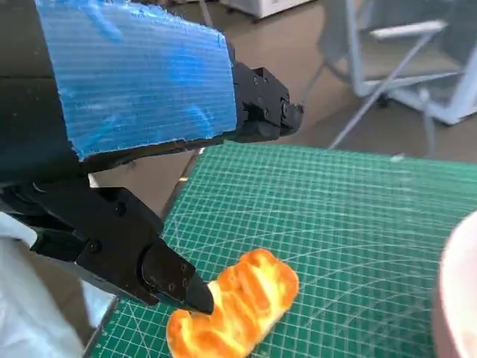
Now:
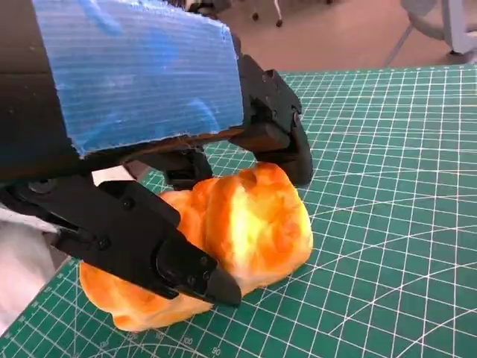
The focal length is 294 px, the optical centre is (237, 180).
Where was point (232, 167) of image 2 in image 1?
[228, 223]
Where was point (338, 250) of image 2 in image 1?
[304, 280]
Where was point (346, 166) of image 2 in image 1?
[302, 225]
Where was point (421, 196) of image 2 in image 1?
[344, 246]
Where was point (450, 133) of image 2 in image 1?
[357, 205]
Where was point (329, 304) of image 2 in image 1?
[302, 312]
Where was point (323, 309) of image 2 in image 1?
[300, 315]
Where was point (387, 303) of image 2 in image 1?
[330, 308]
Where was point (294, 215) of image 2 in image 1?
[286, 268]
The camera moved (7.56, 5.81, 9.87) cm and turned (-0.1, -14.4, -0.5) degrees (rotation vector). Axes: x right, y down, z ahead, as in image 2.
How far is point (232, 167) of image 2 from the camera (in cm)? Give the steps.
Same point in image 1: (228, 223)
Lens distortion: small
With the camera's turn undone = (228, 223) rotated by (0.1, 14.4, 0.5) degrees = (303, 224)
Disparity in x = 303 - 232 = 71 px
Pixels from centre = 303 - 237 = 66 px
Depth = (focal length * move right - pixels from centre * move ahead) / disparity = (294 * 7.56 - 66 * 9.87) / 71 = (2222.64 - 651.42) / 71 = 1571.22 / 71 = 22.1 cm
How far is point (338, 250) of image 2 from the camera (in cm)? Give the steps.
Same point in image 1: (304, 280)
Lens distortion: small
With the camera's turn undone = (304, 280) rotated by (0.1, 14.4, 0.5) degrees = (387, 290)
Disparity in x = 387 - 338 = 49 px
Pixels from centre = 387 - 237 = 150 px
Depth = (focal length * move right - pixels from centre * move ahead) / disparity = (294 * 7.56 - 150 * 9.87) / 49 = (2222.64 - 1480.5) / 49 = 742.14 / 49 = 15.1 cm
